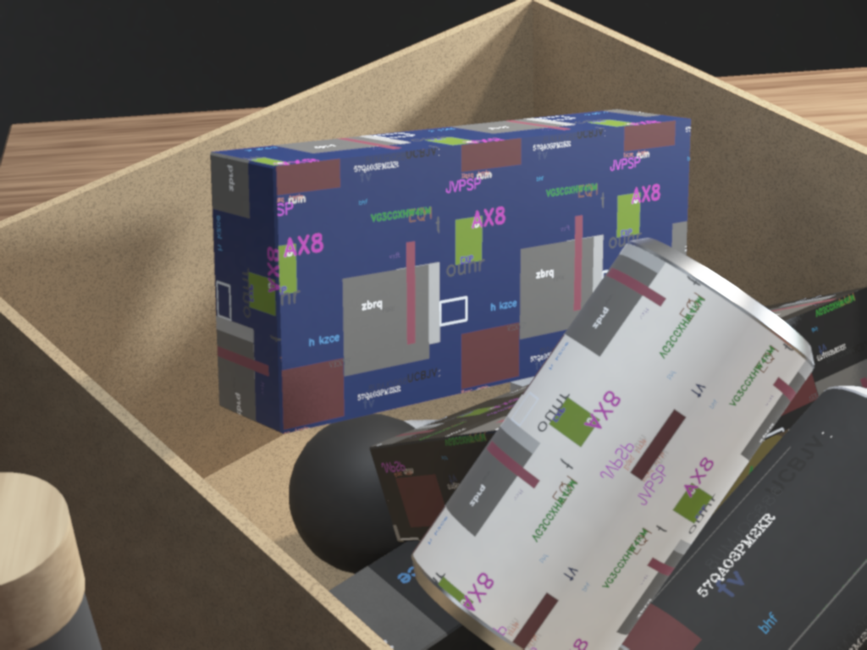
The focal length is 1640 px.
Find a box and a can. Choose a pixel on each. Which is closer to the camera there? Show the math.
Box: pixel (425, 256), depth ≈ 53.9 cm
Can: pixel (612, 457), depth ≈ 45.6 cm
Compare the depths: 45.6 < 53.9
Closer: can
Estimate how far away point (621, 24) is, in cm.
294.5
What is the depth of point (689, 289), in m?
0.457
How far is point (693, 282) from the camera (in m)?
0.457
